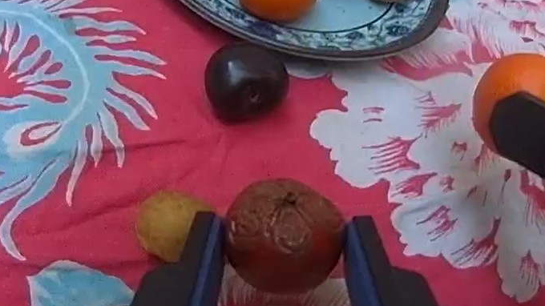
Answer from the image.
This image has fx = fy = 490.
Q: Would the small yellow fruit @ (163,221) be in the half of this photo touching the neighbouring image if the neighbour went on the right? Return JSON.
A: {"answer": "no"}
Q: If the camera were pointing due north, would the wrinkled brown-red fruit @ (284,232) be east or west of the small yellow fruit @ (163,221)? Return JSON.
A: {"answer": "east"}
